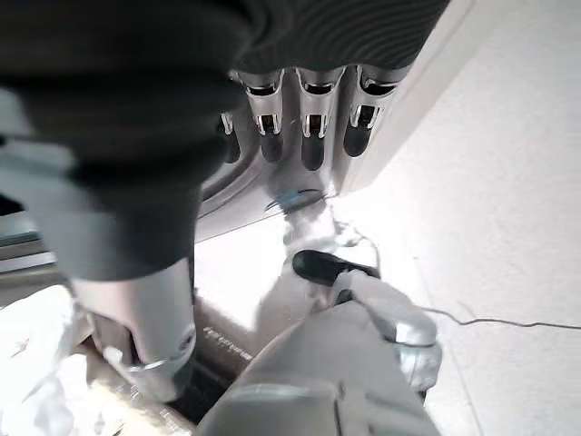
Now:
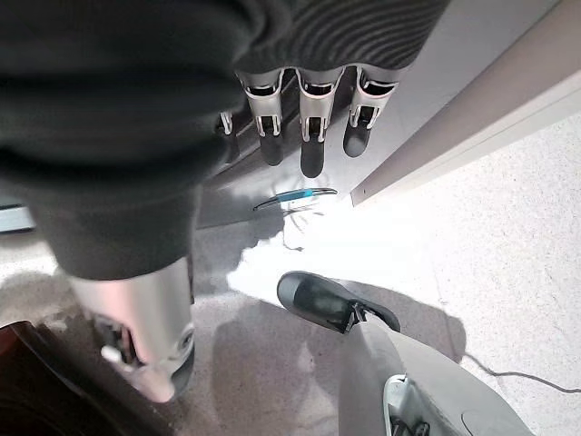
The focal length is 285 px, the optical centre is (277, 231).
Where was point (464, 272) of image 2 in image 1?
[429, 232]
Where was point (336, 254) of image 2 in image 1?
[326, 233]
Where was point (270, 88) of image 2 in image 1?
on the gripper
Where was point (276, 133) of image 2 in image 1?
on the gripper
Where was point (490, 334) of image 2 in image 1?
[458, 278]
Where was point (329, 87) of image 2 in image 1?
on the gripper
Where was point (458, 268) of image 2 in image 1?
[425, 230]
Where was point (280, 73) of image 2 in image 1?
on the gripper
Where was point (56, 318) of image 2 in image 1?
hidden
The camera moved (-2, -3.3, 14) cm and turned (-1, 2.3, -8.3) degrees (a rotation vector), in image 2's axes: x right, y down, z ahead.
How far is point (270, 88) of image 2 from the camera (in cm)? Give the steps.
Same point in image 1: it moves with the camera, so can't triangulate
Estimated depth ~ 12.3 cm
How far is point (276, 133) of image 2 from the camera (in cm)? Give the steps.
Same point in image 1: it moves with the camera, so can't triangulate
Estimated depth ~ 15.3 cm
